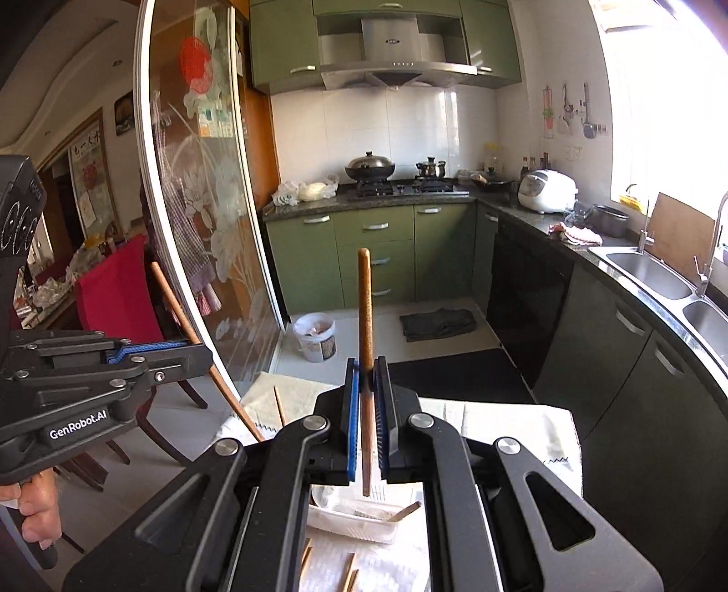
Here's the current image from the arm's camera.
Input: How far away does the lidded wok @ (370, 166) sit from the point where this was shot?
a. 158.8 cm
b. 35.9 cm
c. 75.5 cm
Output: a
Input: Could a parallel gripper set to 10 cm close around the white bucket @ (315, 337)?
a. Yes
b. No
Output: b
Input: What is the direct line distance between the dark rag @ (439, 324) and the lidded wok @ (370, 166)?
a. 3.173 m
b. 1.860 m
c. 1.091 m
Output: c
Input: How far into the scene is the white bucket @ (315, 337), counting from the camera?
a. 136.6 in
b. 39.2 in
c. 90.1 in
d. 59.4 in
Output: d
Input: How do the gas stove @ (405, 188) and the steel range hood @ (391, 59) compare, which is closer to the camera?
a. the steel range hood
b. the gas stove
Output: a
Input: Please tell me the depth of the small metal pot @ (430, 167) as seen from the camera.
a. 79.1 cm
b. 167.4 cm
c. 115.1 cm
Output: b
